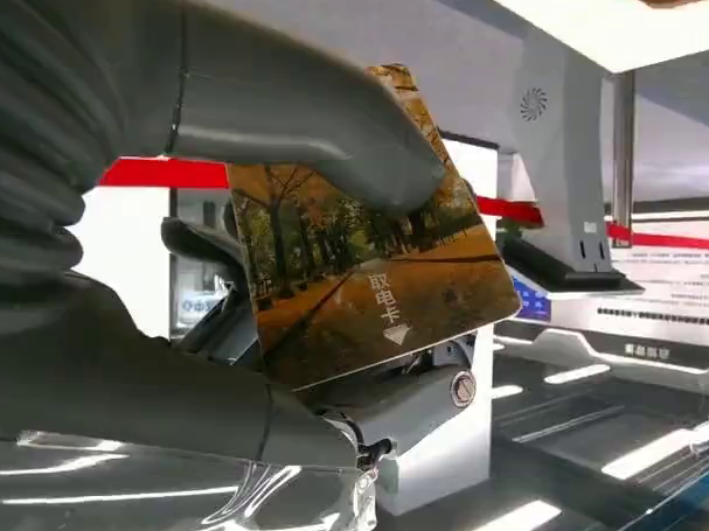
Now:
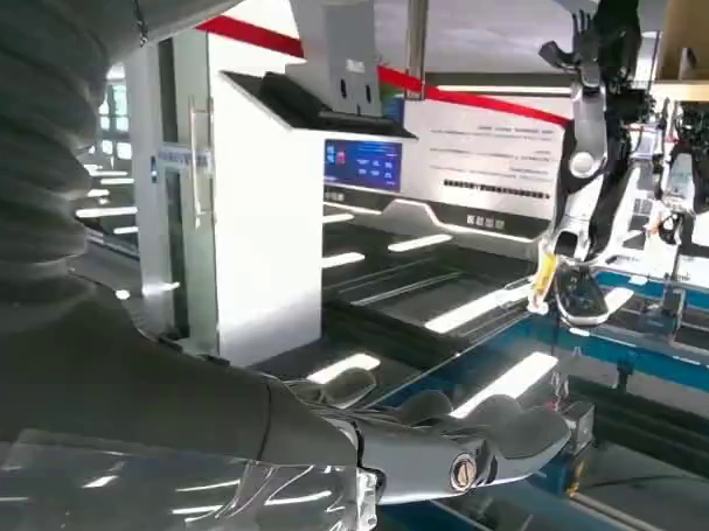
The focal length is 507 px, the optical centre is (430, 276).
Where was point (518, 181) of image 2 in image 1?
[681, 307]
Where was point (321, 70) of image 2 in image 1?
[564, 235]
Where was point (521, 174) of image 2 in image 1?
[685, 300]
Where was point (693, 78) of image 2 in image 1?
out of view
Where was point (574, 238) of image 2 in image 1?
out of view
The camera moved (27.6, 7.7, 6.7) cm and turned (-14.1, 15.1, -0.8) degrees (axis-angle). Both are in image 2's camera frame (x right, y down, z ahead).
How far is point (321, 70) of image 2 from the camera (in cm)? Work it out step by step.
Match in image 1: (564, 235)
Lens distortion: small
Corrected for the turn = (564, 235) rotated by (14.1, -15.1, 0.8) degrees = (431, 108)
Shift in x = 431 - 321 = 110 px
Pixels from centre = 431 - 430 = 1 px
Depth = (focal length * move right - pixels from centre * move ahead) / shift = (507 * 27.6 - 1 * 6.7) / 110 = (13993.2 - 6.7) / 110 = 13986.5 / 110 = 127.2 cm
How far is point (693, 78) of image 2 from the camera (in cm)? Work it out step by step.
Match in image 1: out of view, so can't triangulate
Depth by eye: about 208.7 cm
